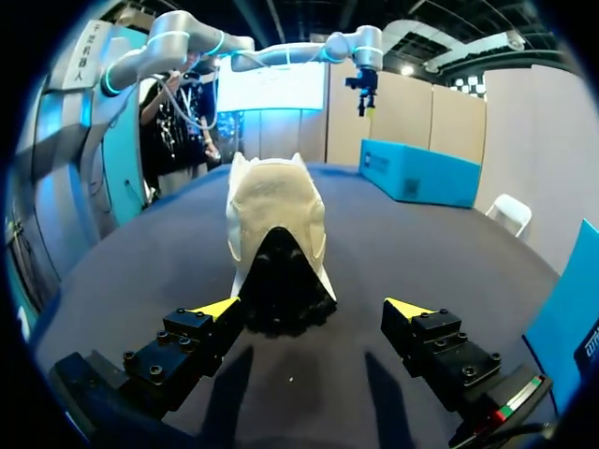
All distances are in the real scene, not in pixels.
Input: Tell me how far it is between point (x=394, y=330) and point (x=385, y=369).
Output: 5.2 centimetres
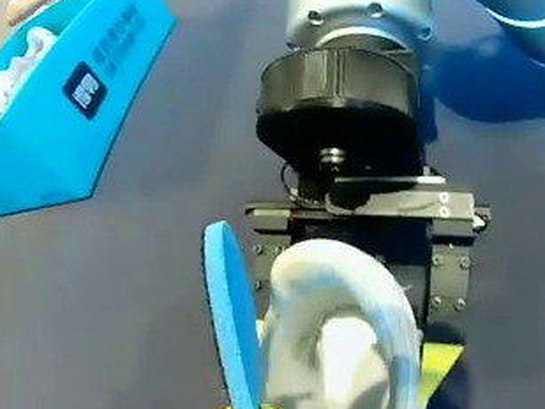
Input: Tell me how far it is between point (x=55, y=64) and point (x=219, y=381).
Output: 35.1 centimetres
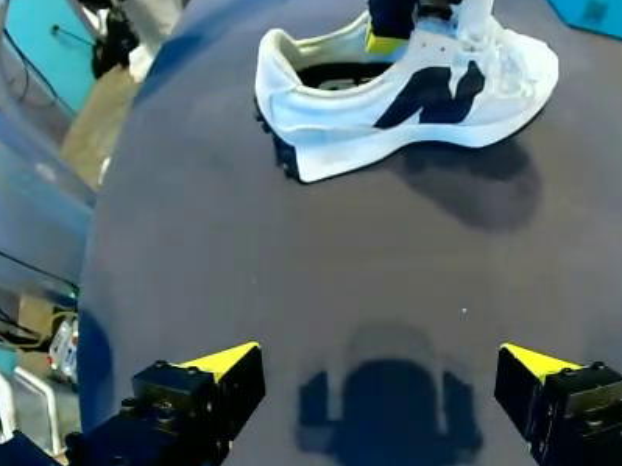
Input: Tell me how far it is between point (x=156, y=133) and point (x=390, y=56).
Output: 28.8 centimetres
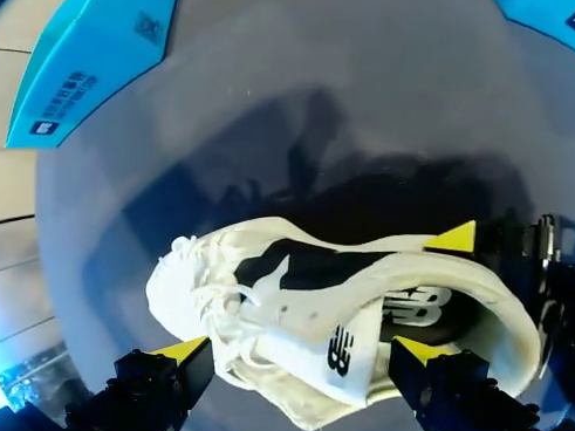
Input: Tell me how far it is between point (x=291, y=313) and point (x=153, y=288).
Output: 14.2 centimetres
